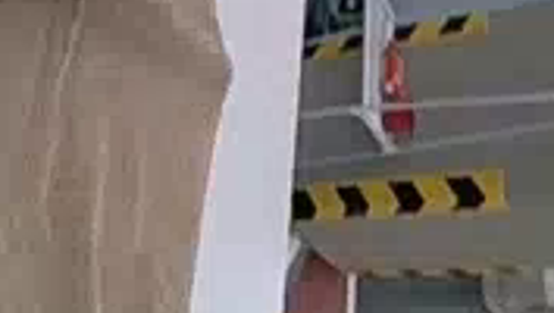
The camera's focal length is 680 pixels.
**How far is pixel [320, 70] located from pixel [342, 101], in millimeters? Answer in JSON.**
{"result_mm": 177}

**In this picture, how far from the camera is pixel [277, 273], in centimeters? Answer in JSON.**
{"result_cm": 58.5}

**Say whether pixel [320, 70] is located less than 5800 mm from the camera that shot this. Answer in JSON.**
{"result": true}

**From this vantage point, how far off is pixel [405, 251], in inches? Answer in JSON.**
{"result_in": 105.2}

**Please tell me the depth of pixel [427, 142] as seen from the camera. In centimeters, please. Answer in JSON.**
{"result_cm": 221.2}

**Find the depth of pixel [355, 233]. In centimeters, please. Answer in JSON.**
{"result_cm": 252.8}

